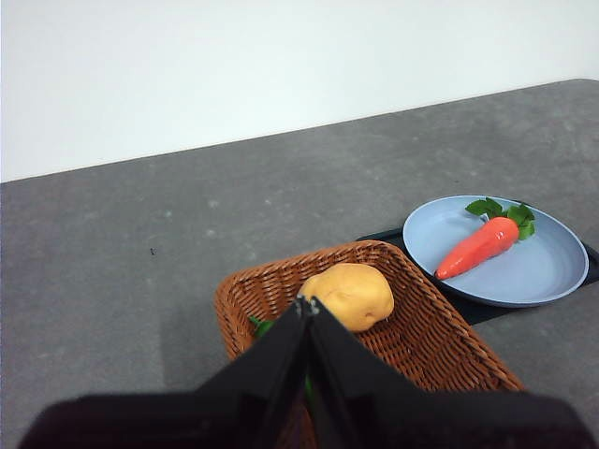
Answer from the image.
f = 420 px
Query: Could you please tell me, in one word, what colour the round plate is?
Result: Blue
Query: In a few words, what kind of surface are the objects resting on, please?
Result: A dark grey, flat surface
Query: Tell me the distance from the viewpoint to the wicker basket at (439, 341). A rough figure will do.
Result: The depth is 37 centimetres.
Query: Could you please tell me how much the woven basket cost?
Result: I'm sorry, but I can't tell the basket's price from the photo.
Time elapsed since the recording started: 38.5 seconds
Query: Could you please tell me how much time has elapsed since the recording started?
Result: 38.5 seconds have elapsed since the recording started.
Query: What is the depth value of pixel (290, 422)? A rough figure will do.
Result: About 10 centimetres from the camera.
